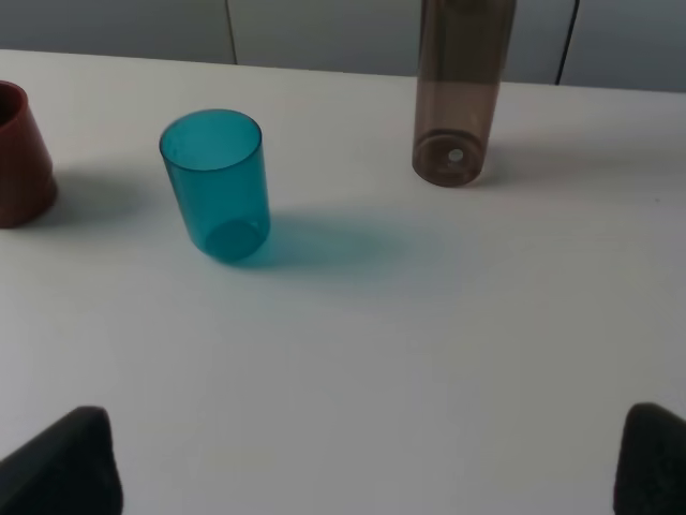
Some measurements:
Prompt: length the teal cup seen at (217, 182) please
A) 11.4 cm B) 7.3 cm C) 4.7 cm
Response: A

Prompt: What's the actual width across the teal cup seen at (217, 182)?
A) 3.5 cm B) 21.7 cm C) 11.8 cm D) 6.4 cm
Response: D

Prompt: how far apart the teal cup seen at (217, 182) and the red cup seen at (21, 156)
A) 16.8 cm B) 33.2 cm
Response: A

